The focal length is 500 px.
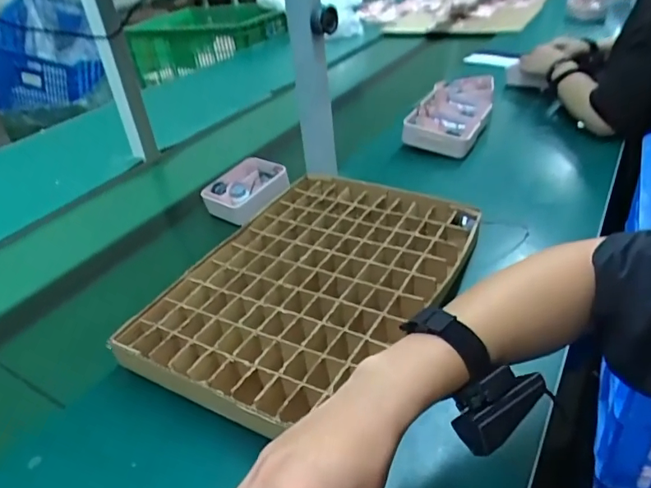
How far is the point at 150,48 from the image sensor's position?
2.029 metres

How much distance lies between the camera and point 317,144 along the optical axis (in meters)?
1.054

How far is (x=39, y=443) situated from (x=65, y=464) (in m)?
0.045

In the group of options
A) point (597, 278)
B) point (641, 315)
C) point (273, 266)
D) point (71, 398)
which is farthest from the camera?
point (273, 266)

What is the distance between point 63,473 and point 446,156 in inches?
30.49

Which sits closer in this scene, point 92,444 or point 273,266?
point 92,444

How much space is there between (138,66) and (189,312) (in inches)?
72.20

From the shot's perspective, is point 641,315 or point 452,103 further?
point 452,103

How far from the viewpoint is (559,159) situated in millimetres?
999

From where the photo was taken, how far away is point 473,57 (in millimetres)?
1553

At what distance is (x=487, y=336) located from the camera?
393mm

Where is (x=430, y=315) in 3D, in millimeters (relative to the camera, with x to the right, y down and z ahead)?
(77, 53, 369)

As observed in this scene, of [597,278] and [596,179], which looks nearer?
[597,278]

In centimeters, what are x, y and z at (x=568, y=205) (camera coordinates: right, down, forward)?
(48.9, -7.7, 100.4)

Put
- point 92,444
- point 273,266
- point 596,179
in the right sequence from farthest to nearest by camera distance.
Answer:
point 596,179 > point 273,266 > point 92,444

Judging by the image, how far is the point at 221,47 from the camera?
1.926 meters

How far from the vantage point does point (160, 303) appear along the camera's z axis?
0.589 meters

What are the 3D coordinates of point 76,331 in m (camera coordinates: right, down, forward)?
(-0.317, 0.112, 0.636)

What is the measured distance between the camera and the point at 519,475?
434mm

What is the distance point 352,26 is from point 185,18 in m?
1.264

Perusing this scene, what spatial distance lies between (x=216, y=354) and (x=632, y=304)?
370 millimetres

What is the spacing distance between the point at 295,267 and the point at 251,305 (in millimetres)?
78

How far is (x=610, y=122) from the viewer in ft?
3.238
